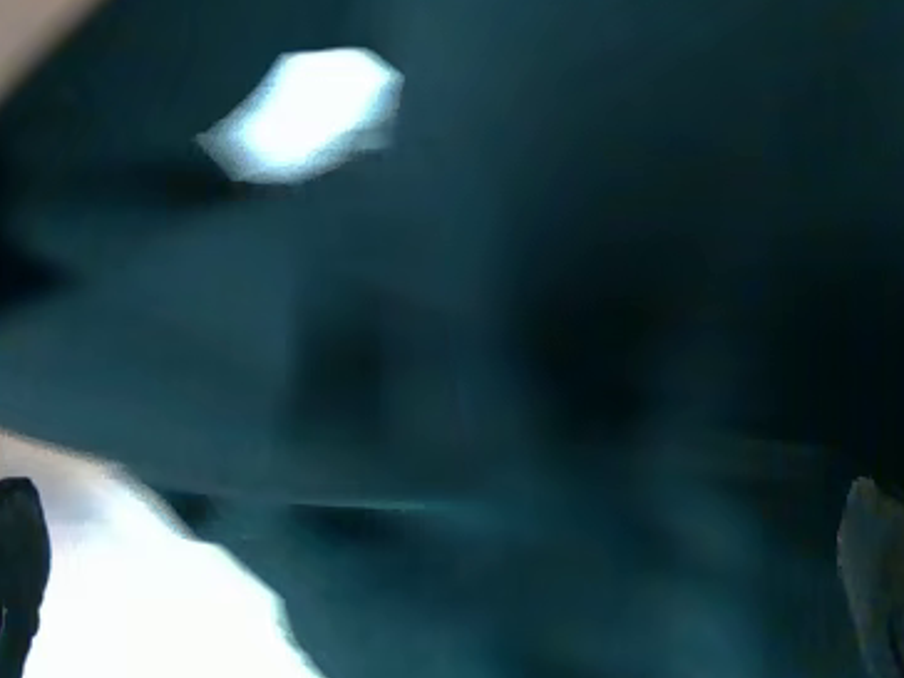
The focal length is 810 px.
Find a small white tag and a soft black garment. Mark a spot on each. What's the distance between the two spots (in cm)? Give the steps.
Small white tag: pixel (314, 115), depth ≈ 21.3 cm
Soft black garment: pixel (800, 189), depth ≈ 17.4 cm
Difference in the image plane ≈ 11.3 cm
Depth difference = 21.3 - 17.4 = 3.9 cm
Total distance = sqrt(difference in the image plane^2 + depth difference^2) = sqrt(11.3^2 + 3.9^2) = 12.0 cm
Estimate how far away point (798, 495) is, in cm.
17.4
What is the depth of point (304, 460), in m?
0.214
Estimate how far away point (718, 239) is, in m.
0.180
